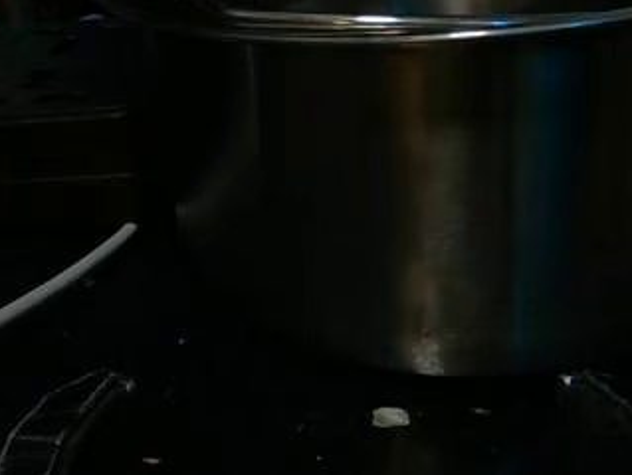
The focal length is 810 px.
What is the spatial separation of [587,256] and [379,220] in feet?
0.130

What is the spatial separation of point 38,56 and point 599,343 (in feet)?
0.630

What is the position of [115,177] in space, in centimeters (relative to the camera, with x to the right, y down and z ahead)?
(-5.6, -1.7, 22.7)

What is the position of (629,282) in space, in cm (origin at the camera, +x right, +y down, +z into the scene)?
(6.1, 0.9, 15.8)

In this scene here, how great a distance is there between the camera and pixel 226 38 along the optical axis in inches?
5.52

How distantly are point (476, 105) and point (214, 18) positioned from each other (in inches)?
1.83

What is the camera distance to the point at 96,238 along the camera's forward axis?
233 millimetres

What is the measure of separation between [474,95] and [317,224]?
39mm

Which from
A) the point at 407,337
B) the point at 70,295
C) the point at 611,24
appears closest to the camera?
the point at 611,24

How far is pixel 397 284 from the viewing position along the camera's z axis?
15.6cm

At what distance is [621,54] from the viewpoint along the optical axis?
0.429 ft

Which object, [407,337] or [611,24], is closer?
[611,24]

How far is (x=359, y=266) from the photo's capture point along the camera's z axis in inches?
6.15

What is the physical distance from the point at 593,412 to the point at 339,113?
0.068 m

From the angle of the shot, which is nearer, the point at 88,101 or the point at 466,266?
the point at 466,266

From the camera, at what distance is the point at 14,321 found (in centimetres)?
19.0

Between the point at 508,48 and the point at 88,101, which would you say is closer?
the point at 508,48

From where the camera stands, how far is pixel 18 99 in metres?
0.231

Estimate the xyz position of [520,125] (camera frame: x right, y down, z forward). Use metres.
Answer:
(0.034, -0.018, 0.136)

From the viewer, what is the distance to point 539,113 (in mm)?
135

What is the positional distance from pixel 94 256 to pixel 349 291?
8.3 centimetres

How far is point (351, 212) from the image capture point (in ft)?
0.495

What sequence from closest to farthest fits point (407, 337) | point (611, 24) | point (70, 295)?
point (611, 24), point (407, 337), point (70, 295)
